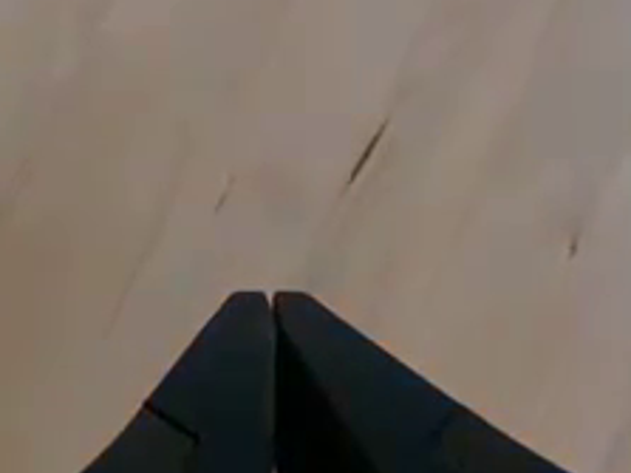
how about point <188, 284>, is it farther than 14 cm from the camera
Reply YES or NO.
YES.
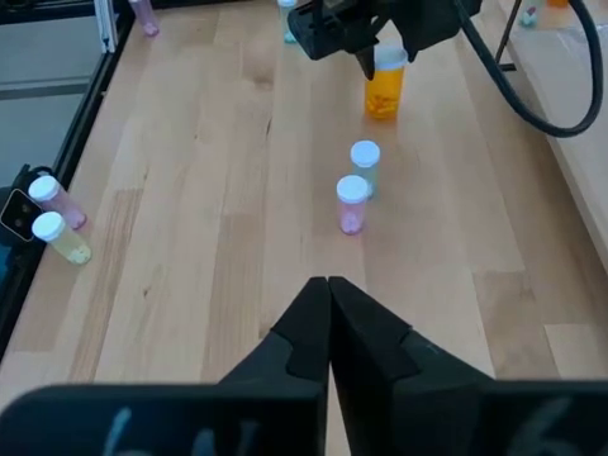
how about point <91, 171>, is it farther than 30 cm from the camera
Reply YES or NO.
YES.
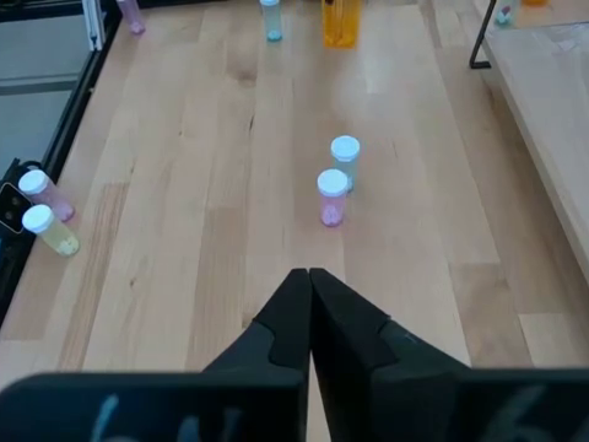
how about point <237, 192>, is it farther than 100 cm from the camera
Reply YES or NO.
NO.
